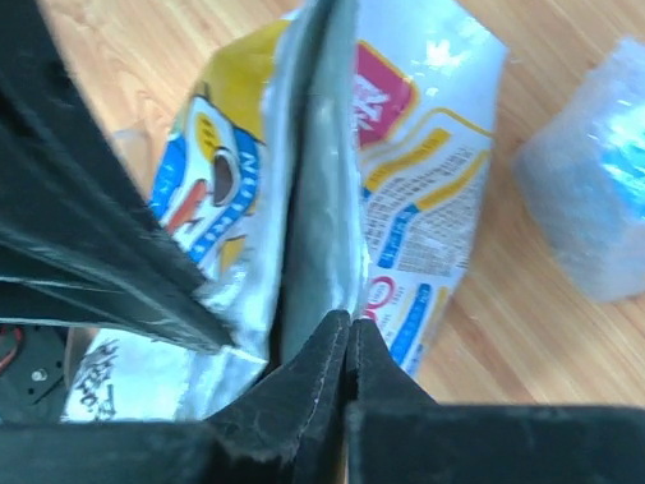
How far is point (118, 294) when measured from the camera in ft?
0.473

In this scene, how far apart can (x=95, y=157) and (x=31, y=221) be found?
2.0 cm

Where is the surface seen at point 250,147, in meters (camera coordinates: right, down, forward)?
(-0.027, -0.037, 0.218)

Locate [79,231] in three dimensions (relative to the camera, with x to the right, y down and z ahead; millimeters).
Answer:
(-51, -2, 122)

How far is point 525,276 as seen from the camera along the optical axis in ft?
1.189

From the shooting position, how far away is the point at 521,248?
1.196 feet

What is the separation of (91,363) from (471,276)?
24.2 centimetres

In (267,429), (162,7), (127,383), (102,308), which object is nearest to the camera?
(267,429)

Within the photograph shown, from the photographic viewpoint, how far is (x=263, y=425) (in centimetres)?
7.7

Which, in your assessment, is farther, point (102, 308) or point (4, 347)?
point (4, 347)

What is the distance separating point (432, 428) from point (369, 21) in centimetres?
16.9

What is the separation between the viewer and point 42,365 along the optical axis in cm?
50.5

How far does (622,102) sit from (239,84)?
0.135m

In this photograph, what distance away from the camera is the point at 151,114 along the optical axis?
1.589 feet

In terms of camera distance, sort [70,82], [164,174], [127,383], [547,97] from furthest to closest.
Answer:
[547,97] → [164,174] → [127,383] → [70,82]

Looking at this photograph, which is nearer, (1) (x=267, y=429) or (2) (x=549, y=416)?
(2) (x=549, y=416)

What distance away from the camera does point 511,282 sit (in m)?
0.366

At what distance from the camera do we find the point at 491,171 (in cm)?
37.5

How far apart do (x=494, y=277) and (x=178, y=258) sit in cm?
27.6

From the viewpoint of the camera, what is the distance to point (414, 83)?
18.9 centimetres

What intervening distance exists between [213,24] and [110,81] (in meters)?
0.110

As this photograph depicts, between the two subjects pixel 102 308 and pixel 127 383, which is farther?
pixel 127 383

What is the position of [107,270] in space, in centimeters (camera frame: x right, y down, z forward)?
(-4.8, 0.6, 12.7)
